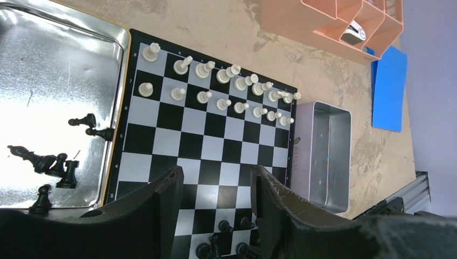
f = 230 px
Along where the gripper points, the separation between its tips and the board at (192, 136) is 0.116 m.
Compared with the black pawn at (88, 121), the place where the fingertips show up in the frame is lower.
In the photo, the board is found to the left of the gripper.
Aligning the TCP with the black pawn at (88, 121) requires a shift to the left.
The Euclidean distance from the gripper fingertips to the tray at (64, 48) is 0.221 m.
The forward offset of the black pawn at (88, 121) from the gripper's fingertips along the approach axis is 0.094 m.
